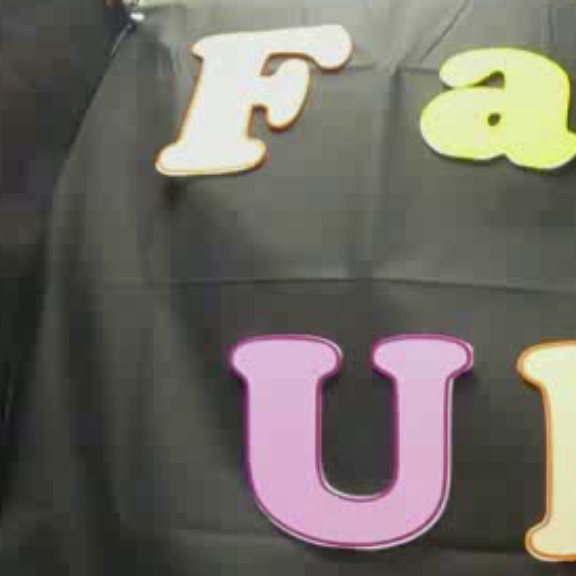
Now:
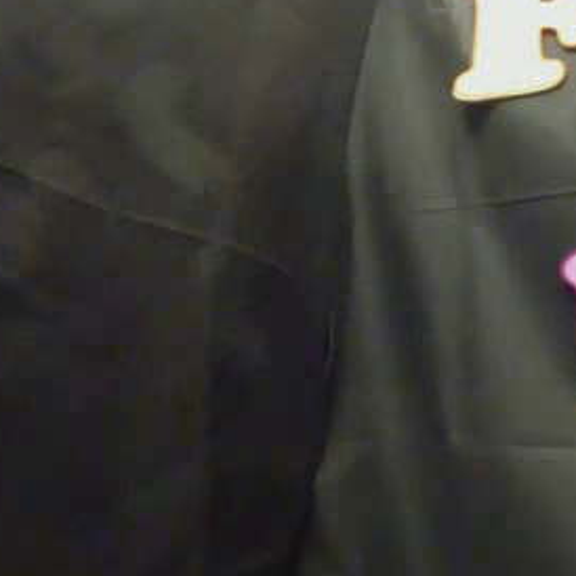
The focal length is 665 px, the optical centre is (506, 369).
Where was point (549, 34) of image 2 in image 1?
[259, 112]
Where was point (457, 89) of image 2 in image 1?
[161, 162]
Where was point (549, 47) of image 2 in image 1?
[256, 125]
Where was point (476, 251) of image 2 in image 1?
[155, 331]
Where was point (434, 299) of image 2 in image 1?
[104, 376]
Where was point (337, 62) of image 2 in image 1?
[55, 122]
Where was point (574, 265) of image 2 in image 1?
[242, 355]
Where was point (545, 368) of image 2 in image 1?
[210, 455]
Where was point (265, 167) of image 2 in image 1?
out of view
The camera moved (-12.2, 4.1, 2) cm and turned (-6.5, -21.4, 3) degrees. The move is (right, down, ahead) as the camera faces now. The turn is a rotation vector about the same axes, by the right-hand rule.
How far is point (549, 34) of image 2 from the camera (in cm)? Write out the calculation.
Same point in image 1: (259, 112)
Lens distortion: too large to triangulate
Depth by eye ~ 88.7 cm
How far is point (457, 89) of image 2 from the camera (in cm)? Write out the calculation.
Same point in image 1: (161, 162)
Lens distortion: too large to triangulate
Depth by eye ~ 92.5 cm
